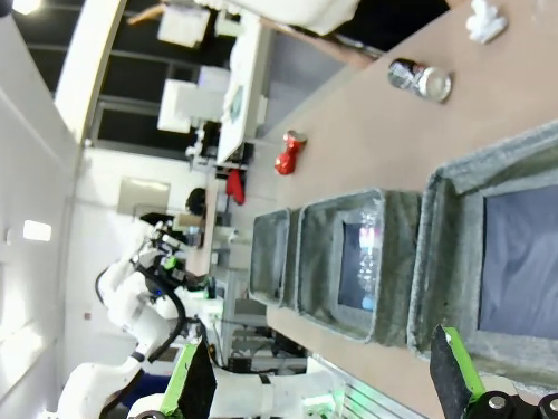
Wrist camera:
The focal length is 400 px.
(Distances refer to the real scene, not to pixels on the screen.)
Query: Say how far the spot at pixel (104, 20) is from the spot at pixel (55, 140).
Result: around 2.56 meters
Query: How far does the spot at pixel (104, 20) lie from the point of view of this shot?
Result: around 5.68 meters
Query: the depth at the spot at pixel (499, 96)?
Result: around 0.44 meters
